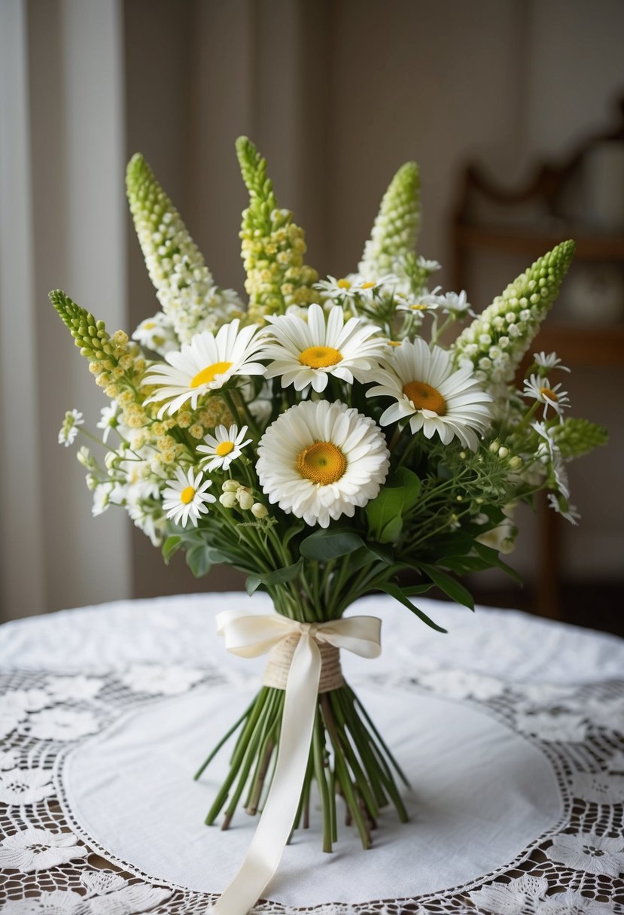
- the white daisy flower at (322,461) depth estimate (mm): 790
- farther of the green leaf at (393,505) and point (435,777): point (435,777)
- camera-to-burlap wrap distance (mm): 880
